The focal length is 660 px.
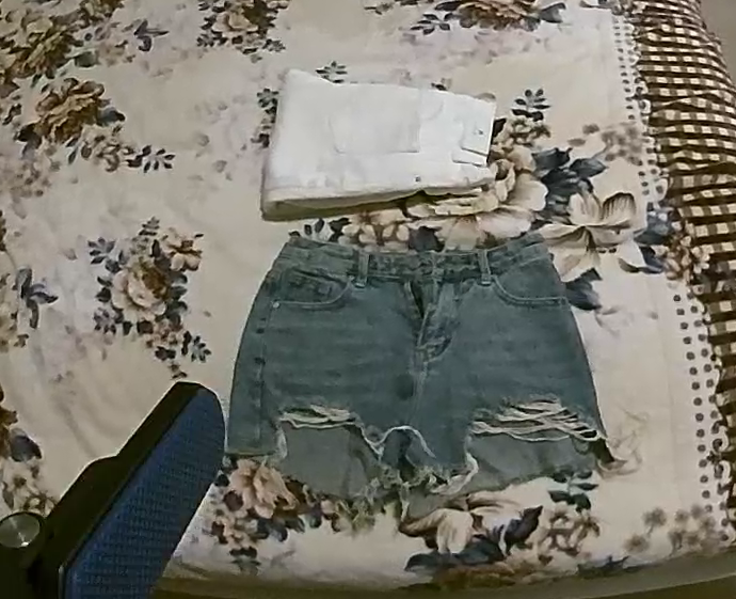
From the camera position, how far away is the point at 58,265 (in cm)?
94.1

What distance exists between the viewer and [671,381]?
0.727 m

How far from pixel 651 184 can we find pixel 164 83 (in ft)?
2.770

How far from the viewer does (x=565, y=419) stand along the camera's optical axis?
2.396 feet

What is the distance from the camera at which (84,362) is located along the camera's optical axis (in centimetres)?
86.6

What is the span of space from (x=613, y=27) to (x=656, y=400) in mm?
686

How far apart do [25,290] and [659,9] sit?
120.7cm

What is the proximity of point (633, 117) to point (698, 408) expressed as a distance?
0.459 meters

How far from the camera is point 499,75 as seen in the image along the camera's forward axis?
100.1cm

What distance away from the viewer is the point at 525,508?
2.340 ft

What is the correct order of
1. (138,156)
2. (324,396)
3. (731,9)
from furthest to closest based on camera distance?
(731,9), (138,156), (324,396)

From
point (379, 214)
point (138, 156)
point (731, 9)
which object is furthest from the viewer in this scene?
point (731, 9)

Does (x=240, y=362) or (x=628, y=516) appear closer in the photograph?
(x=628, y=516)

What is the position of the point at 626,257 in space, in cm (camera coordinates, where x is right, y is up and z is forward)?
(33.4, 5.0, 80.2)

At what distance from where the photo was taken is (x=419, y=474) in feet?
2.417

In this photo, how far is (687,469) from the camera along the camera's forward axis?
689 millimetres

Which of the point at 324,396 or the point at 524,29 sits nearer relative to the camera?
the point at 324,396

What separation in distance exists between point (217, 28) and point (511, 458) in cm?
94.0

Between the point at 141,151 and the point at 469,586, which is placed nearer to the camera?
the point at 469,586

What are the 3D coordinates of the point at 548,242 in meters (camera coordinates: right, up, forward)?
(0.236, 0.072, 0.832)

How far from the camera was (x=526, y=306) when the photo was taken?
31.24 inches

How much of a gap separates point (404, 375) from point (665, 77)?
0.647m

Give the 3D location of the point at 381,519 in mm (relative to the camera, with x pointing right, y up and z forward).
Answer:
(8, -256, 736)
